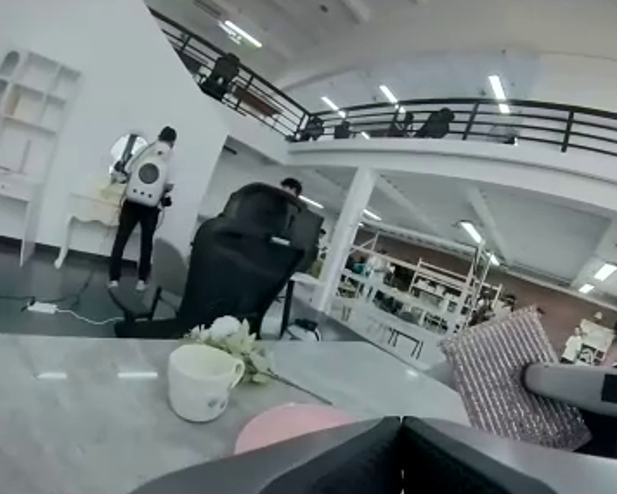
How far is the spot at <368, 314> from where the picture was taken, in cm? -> 353.4
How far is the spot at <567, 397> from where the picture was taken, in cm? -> 9.5
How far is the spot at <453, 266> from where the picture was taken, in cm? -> 422.9
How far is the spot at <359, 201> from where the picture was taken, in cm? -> 377.5
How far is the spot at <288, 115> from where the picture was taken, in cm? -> 551.9
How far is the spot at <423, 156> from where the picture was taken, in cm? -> 311.8
